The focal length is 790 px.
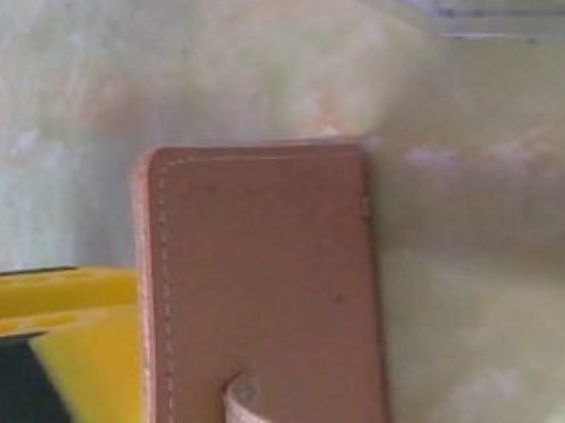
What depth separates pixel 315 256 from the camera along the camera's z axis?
7.02 inches

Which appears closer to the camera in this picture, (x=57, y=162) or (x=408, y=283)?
(x=408, y=283)

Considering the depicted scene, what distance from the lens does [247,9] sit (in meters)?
0.234

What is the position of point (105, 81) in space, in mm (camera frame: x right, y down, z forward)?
(-65, -49, 305)

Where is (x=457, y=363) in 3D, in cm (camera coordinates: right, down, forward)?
(4.0, 3.5, 17.9)

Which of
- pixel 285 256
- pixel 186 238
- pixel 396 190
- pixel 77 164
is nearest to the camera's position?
pixel 186 238

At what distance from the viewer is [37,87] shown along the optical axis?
1.157 ft

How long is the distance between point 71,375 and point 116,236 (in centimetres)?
11.9

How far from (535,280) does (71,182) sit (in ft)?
0.723

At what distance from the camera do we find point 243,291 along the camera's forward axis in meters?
0.160

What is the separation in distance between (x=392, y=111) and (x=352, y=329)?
0.053 m

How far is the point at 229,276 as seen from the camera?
15.8 cm

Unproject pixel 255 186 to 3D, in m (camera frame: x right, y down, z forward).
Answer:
(-0.005, -0.005, 0.164)

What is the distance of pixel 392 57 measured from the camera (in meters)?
0.189

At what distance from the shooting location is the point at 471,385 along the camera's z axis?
0.177 m

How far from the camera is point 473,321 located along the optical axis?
6.88 inches

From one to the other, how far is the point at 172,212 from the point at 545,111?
7.7 centimetres

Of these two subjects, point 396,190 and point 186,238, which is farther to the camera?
point 396,190

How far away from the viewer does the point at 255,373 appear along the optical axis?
161 mm

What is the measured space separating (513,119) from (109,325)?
4.20 inches

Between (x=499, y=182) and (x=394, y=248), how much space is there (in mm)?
36

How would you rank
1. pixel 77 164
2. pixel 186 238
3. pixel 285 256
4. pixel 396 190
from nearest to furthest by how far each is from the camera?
pixel 186 238 < pixel 285 256 < pixel 396 190 < pixel 77 164

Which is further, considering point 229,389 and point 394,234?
point 394,234
